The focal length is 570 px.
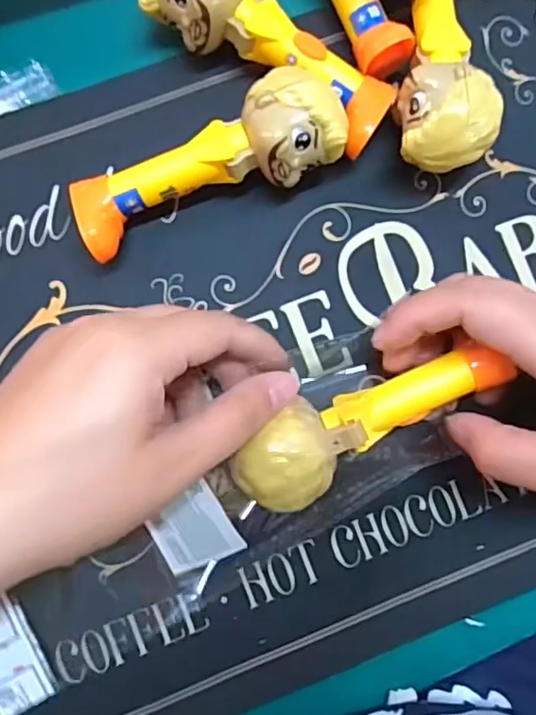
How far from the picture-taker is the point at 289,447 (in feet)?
0.737

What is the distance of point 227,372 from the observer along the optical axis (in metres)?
0.245

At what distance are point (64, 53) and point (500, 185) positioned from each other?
22.1 cm

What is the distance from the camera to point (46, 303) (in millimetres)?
266

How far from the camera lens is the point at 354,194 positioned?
27.0cm

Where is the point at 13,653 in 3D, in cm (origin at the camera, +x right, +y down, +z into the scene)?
(-10.5, 12.2, 24.4)

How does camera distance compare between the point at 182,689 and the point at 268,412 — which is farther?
the point at 182,689

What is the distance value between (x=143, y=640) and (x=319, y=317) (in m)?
0.166

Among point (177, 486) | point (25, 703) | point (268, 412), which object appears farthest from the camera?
point (25, 703)

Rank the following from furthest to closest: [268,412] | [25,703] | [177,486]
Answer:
1. [25,703]
2. [268,412]
3. [177,486]

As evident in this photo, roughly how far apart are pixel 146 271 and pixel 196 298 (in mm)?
26

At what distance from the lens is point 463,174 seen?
0.271 meters

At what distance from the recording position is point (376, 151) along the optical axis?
0.269 metres

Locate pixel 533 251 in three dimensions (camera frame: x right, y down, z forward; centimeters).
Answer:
(12.8, -5.1, 27.0)

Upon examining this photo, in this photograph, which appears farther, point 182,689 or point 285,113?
point 182,689

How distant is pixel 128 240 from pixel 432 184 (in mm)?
148

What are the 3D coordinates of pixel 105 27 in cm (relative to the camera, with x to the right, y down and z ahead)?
(-7.9, -16.1, 27.2)

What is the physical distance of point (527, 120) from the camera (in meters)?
0.273

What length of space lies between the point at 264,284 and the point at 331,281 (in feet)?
0.105

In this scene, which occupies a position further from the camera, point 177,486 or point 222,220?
point 222,220

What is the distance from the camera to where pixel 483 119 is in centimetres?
23.2

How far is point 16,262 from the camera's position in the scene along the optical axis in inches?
10.58

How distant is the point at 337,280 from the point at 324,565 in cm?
13.2
